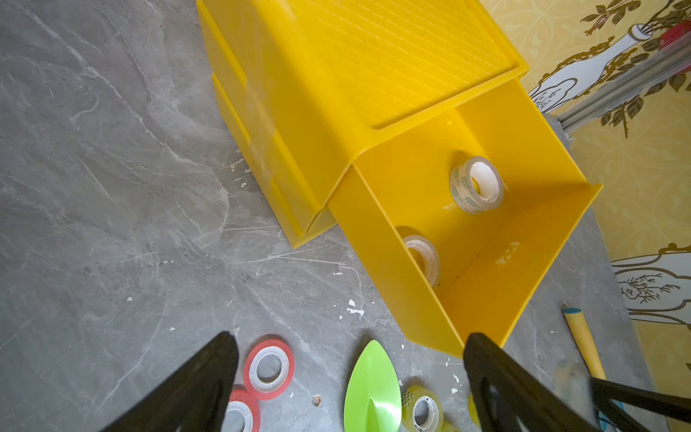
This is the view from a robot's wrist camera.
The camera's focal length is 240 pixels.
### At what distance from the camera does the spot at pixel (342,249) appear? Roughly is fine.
About 333 mm

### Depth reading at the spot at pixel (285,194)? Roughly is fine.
About 229 mm

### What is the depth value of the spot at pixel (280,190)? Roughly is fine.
About 238 mm

